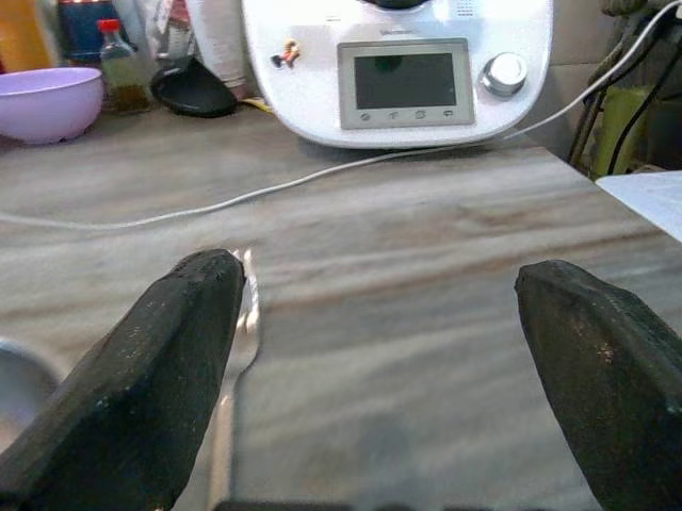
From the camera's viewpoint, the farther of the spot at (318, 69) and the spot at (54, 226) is the spot at (318, 69).
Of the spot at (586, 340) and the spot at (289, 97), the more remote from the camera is the spot at (289, 97).
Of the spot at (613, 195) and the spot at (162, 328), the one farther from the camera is the spot at (613, 195).
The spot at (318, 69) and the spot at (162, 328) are 37 centimeters apart.
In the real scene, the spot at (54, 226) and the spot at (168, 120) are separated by 27 centimeters, point to point.
